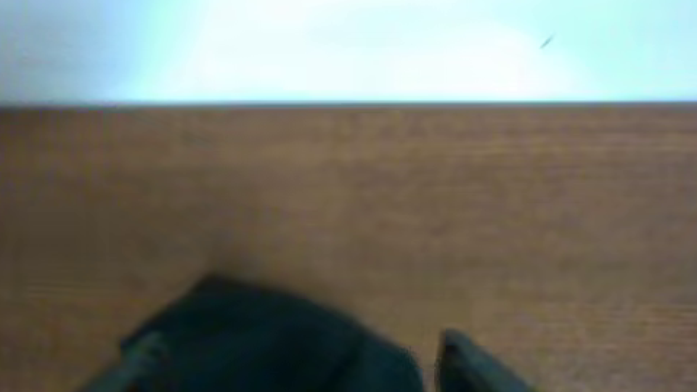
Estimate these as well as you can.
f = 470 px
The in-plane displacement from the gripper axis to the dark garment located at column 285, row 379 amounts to 6 mm to the left and 44 mm down.
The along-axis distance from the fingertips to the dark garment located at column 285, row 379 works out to 33 mm.
